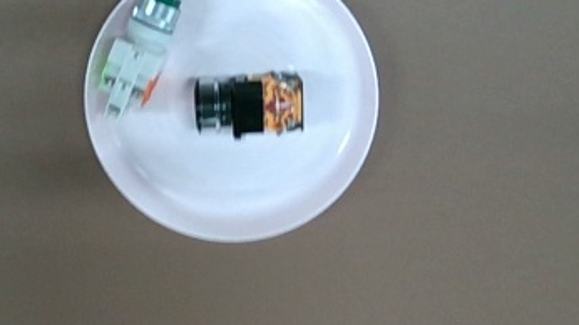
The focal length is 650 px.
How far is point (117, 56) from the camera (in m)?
0.381
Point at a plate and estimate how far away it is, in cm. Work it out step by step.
Location: (256, 14)
Endpoints: (84, 98), (377, 98)
Size in the image = 377 − 84 = 293 px
Physical size ≈ 18.4 cm
Distance = focal length × physical size / size in the image = 650 × 18.4 / 293 = 40.8 cm
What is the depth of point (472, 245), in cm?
44.5
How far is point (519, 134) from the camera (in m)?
0.426
